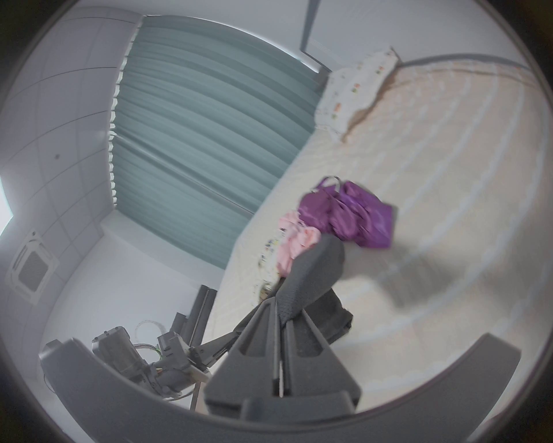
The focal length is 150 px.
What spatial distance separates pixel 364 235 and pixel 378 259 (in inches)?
2.02

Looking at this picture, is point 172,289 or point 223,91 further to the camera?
point 172,289

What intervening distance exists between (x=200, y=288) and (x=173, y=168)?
81.77 inches

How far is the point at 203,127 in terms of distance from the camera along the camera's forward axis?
4.375 feet

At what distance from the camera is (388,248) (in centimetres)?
21.3

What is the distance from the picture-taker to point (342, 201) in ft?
1.06

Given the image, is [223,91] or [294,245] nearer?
[294,245]

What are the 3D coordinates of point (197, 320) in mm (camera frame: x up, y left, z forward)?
(-1639, 1303, 2021)

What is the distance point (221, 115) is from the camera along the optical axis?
126.6 centimetres

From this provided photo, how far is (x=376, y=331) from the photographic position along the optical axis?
16.1 centimetres

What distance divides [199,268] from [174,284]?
612 millimetres

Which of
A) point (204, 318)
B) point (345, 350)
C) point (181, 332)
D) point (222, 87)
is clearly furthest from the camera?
point (204, 318)

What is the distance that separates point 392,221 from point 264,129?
149.3 cm

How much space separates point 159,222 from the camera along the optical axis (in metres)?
2.25

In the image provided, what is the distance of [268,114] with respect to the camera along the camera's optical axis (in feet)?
4.14

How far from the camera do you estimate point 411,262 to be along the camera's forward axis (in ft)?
0.55

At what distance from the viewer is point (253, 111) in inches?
49.13

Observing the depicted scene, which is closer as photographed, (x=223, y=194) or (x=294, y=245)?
(x=294, y=245)

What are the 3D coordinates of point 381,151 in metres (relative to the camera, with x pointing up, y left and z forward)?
(0.178, -0.270, 0.311)

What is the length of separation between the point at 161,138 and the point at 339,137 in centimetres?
196.5

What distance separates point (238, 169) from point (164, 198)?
1.32 meters

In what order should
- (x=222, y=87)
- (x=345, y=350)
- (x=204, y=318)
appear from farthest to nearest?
(x=204, y=318) > (x=222, y=87) > (x=345, y=350)

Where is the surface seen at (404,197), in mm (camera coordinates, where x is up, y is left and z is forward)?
(42, -232, 216)
